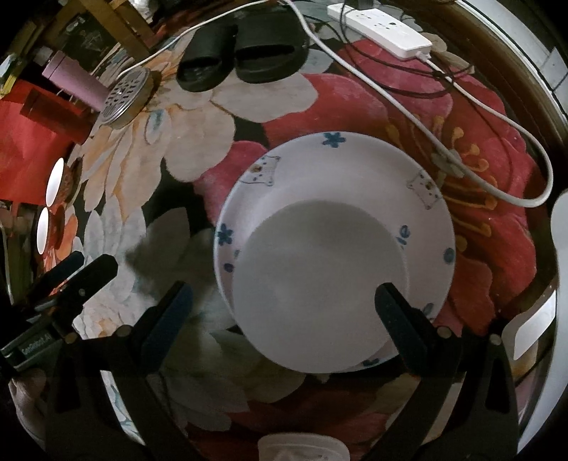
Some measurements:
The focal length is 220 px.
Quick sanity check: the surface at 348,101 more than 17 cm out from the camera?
yes

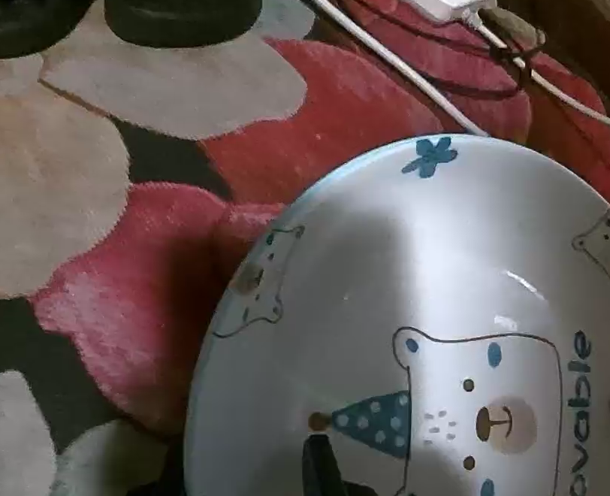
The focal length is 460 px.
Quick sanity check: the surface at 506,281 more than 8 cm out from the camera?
yes

